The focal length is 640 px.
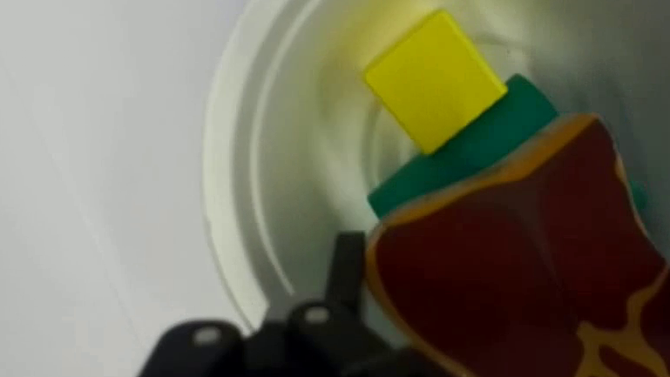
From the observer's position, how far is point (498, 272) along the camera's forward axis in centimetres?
14.6

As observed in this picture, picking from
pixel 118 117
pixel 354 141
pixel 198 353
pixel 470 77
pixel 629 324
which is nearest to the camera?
pixel 198 353

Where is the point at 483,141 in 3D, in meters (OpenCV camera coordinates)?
(0.045, -0.014, 0.189)

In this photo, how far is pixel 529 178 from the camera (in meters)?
0.153

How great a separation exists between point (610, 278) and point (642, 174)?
2.93 inches

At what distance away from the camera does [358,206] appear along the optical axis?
20.9 cm

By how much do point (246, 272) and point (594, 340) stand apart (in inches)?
3.49

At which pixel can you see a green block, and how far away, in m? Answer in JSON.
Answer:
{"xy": [470, 148], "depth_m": 0.190}

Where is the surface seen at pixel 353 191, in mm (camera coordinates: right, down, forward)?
(6, 1, 209)

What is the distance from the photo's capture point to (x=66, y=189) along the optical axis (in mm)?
235

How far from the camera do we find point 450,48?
0.602 feet

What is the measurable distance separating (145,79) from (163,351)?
5.41 inches

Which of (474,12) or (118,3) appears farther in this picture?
(118,3)

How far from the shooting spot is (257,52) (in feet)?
0.519

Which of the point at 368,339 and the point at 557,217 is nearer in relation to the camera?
the point at 368,339

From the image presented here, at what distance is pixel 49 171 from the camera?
235mm

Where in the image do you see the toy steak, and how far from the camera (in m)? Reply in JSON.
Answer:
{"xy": [518, 240], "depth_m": 0.148}

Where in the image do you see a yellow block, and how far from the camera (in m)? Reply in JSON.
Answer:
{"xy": [436, 81], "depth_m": 0.187}

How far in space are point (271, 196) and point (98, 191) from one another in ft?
0.277

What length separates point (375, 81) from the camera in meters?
0.189
